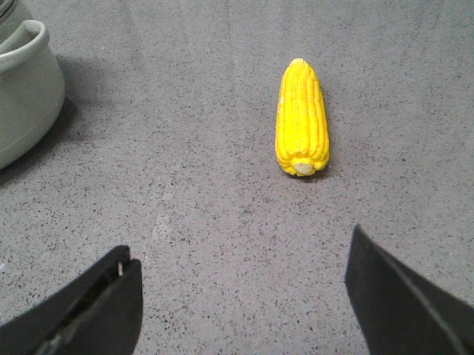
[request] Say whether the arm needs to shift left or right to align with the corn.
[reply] Confirmed: right.
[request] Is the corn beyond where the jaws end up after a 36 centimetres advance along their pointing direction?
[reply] no
